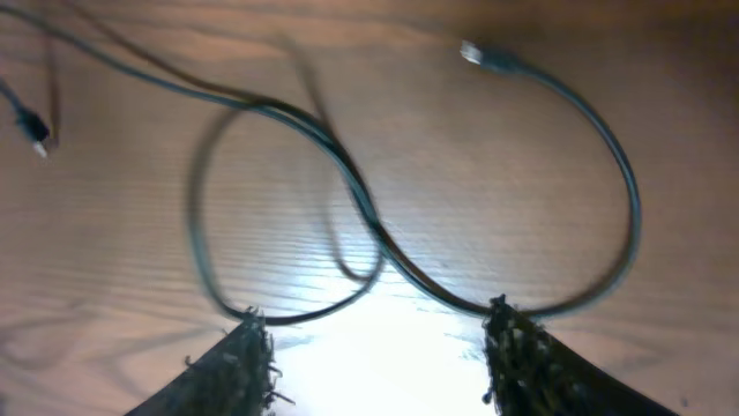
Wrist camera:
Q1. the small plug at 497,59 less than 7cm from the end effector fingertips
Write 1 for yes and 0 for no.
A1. 0

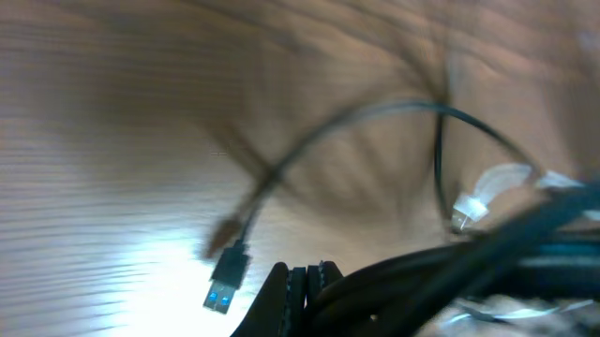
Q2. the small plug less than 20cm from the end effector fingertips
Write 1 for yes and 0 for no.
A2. 1

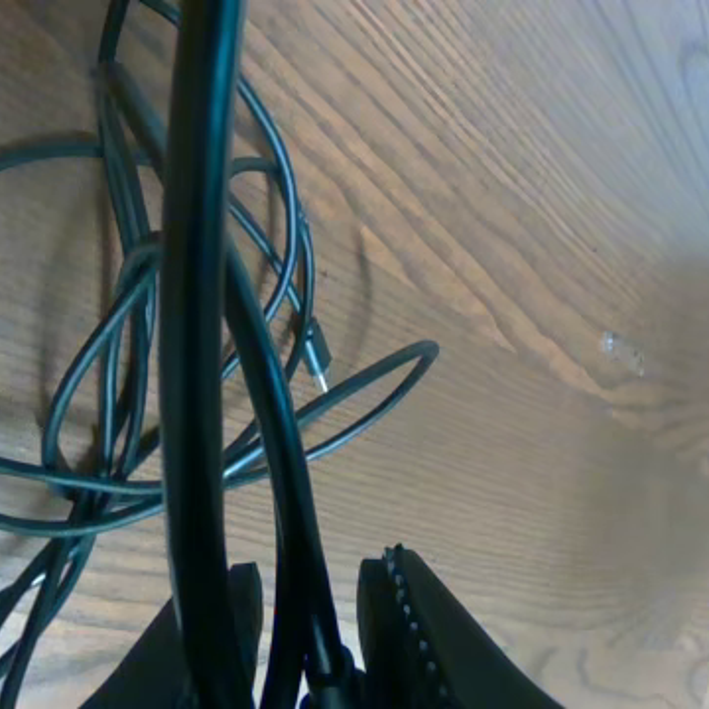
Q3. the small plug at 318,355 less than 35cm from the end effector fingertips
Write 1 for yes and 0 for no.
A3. 1

